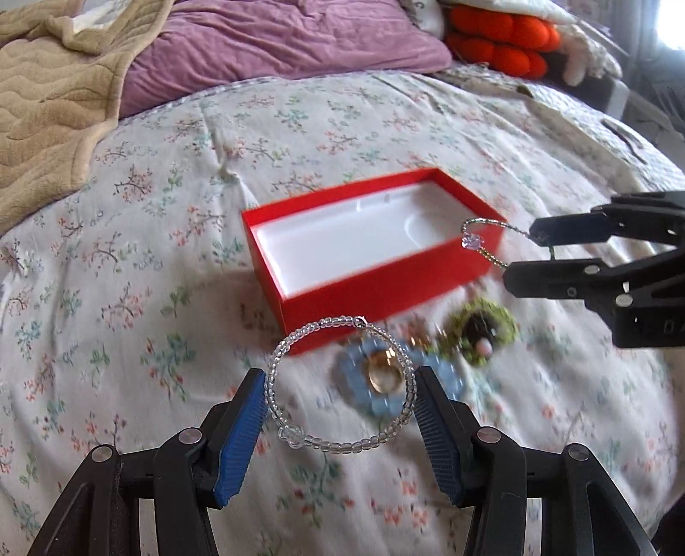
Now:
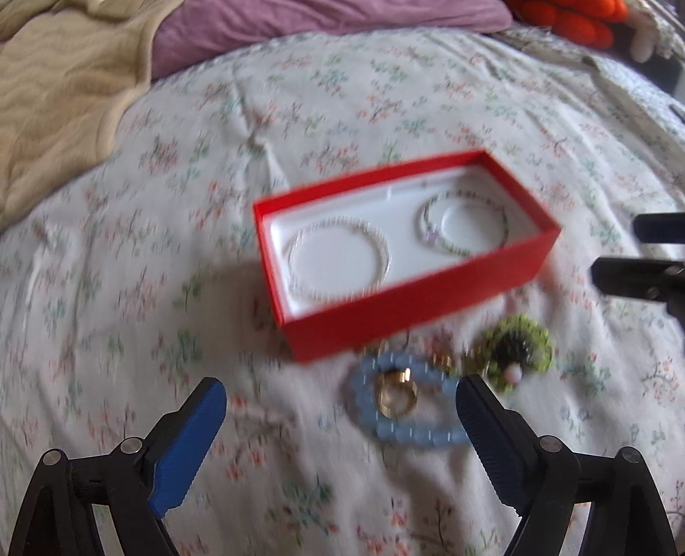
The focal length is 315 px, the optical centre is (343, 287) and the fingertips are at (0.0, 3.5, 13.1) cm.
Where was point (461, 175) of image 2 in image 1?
[417, 191]
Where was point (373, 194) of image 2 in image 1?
[344, 207]
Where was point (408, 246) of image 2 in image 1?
[379, 246]
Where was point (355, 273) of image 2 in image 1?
[336, 267]
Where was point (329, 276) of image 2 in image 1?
[313, 271]
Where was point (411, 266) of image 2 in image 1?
[383, 260]
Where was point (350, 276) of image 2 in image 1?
[332, 270]
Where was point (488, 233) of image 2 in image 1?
[445, 232]
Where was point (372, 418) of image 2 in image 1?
[365, 397]
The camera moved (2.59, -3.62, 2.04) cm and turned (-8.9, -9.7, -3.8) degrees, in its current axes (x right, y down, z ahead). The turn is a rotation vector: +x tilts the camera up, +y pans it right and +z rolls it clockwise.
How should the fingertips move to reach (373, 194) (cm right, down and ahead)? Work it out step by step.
In image 1: (344, 207)
Lens distortion: small
With the camera's turn undone = (344, 207) rotated by (8.9, 9.7, 3.8) degrees = (407, 152)
Shift in y = 152 − 194 = -42 px
Pixels from centre = 152 − 287 = -135 px
Depth = (focal length × move down − pixels from centre × move ahead) ÷ shift = (315 × (-3.62) − (-135) × 2.04) ÷ (-42) = (-1140.3 − (-275.4)) ÷ (-42) = -864.9 ÷ (-42) = 20.6 cm
Right of the camera ≈ 2.0 cm
Down from the camera ≈ -6.3 cm
From the fingertips = (right, down, depth) − fingertips = (2.0, -6.3, 20.6) − (0.0, 3.5, 13.1) = (2.0, -9.8, 7.5) cm
Between the fingers? no
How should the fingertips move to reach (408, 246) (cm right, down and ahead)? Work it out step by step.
In image 1: (379, 246)
Lens distortion: small
With the camera's turn undone = (379, 246) rotated by (8.9, 9.7, 3.8) degrees = (441, 197)
Shift in y = 197 − 246 = -49 px
Pixels from centre = 197 − 287 = -90 px
Depth = (focal length × move down − pixels from centre × move ahead) ÷ shift = (315 × (-3.62) − (-90) × 2.04) ÷ (-49) = (-1140.3 − (-183.6)) ÷ (-49) = -956.7 ÷ (-49) = 19.5 cm
Right of the camera = (x − centre x) × depth ÷ focal length = (408 − 343) × 19.5 ÷ 315 = 4.0 cm
Down from the camera = (y − centre y) × depth ÷ focal length = (246 − 287) × 19.5 ÷ 315 = -2.5 cm
From the fingertips = (right, down, depth) − fingertips = (4.0, -2.5, 19.5) − (0.0, 3.5, 13.1) = (4.0, -6.0, 6.4) cm
Between the fingers? no
